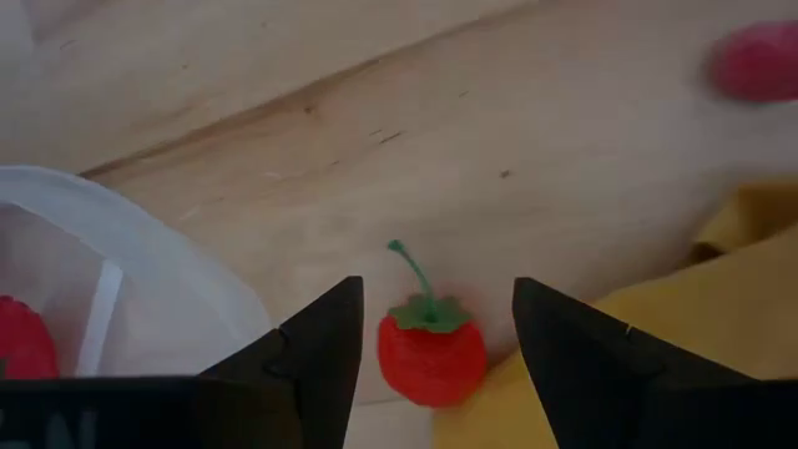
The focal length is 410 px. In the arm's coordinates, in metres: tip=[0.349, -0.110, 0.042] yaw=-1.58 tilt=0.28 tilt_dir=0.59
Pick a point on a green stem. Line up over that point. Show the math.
Green stem: pixel (394, 245)
Spot straight below the gripper: (449, 261)
Gap right in the image ≈ -0.022 m
Gap up in the image ≈ 0.006 m
Image right, in the arm's axes = (cos(yaw), sin(yaw)) = (cos(-1.58), sin(-1.58)) = (-0.009, -1.000)
Image up, in the arm's axes = (-sin(yaw), cos(yaw)) = (1.000, -0.009)
Move = gap right × image right + gap up × image up = -0.022 × (-0.009, -1.000) + 0.006 × (1.000, -0.009) = (0.006, 0.022) m
Goal = tip + move = (0.349, -0.110) + (0.006, 0.022) = (0.355, -0.088) m
Distance to move = √(0.006² + 0.022²) = 0.023 m
Lined up to begin with (within 0.02 m)? 0.023 ≥ 0.02, so no
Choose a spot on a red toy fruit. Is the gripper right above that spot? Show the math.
Red toy fruit: pixel (430, 344)
Spot straight below the gripper: (449, 261)
Gap right in the image ≈ -0.005 m
Gap up in the image ≈ -0.025 m
Image right, in the arm's axes = (cos(yaw), sin(yaw)) = (cos(-1.58), sin(-1.58)) = (-0.009, -1.000)
Image up, in the arm's axes = (-sin(yaw), cos(yaw)) = (1.000, -0.009)
Move = gap right × image right + gap up × image up = -0.005 × (-0.009, -1.000) + (-0.025) × (1.000, -0.009) = (-0.025, 0.005) m
Goal = tip + move = (0.349, -0.110) + (-0.025, 0.005) = (0.324, -0.105) m
Distance to move = √((-0.025)² + 0.005²) = 0.025 m
Lined up (within 0.02 m)? 0.025 ≥ 0.02, so no
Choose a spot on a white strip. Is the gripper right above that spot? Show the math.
White strip: pixel (109, 282)
Spot straight below the gripper: (449, 261)
Gap right in the image ≈ -0.169 m
Gap up in the image ≈ -0.018 m
Image right, in the arm's axes = (cos(yaw), sin(yaw)) = (cos(-1.58), sin(-1.58)) = (-0.009, -1.000)
Image up, in the arm's axes = (-sin(yaw), cos(yaw)) = (1.000, -0.009)
Move = gap right × image right + gap up × image up = -0.169 × (-0.009, -1.000) + (-0.018) × (1.000, -0.009) = (-0.016, 0.169) m
Goal = tip + move = (0.349, -0.110) + (-0.016, 0.169) = (0.333, 0.059) m
Distance to move = √((-0.016)² + 0.169²) = 0.170 m
Lined up (within 0.02 m)? 0.170 ≥ 0.02, so no
